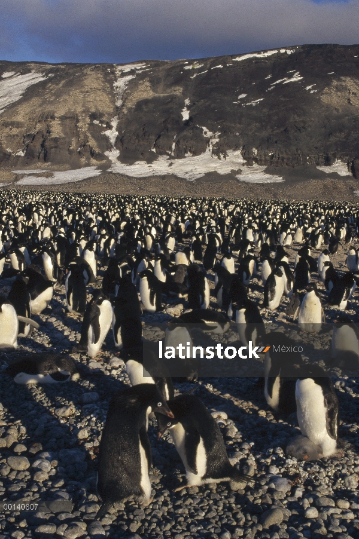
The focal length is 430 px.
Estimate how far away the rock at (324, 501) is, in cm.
323.8
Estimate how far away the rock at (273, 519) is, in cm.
304.3
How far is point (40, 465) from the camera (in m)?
3.527
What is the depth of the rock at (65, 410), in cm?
446.5
